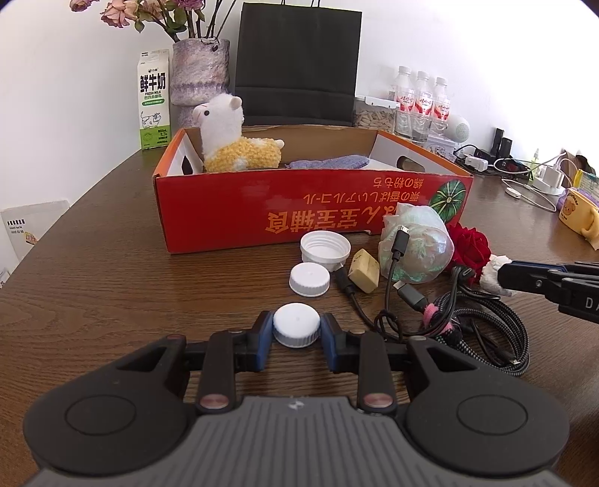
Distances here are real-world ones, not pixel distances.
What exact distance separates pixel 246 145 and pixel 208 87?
26.6cm

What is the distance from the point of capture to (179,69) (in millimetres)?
446

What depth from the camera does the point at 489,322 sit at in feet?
0.58

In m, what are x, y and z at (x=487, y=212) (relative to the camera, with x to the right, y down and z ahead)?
(0.307, -0.062, 0.374)

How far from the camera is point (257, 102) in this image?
0.52 m

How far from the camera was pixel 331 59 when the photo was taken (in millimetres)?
477

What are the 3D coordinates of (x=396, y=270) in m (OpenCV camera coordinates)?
(0.077, 0.015, 0.207)

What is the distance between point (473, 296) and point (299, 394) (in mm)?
149

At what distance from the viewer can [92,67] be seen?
46.6 centimetres

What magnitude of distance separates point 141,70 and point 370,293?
61.6 centimetres

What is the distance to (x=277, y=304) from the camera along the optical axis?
19.0 cm

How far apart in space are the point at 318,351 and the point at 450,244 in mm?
130

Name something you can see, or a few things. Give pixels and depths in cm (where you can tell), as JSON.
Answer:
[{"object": "yellow mug", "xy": [578, 218]}, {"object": "red cardboard box", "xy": [262, 209], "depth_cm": 22.1}, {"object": "milk carton", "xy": [152, 104], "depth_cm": 49.2}, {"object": "plush alpaca", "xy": [232, 138], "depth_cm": 32.4}, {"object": "beige block", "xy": [364, 270], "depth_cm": 19.7}, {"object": "white bottle cap", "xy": [297, 328], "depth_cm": 15.0}]

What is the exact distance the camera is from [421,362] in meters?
0.08

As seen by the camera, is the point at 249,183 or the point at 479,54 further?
the point at 479,54

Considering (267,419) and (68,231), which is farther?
(68,231)

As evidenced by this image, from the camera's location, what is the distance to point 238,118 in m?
0.32

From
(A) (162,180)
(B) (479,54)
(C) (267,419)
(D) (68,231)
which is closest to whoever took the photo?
(C) (267,419)
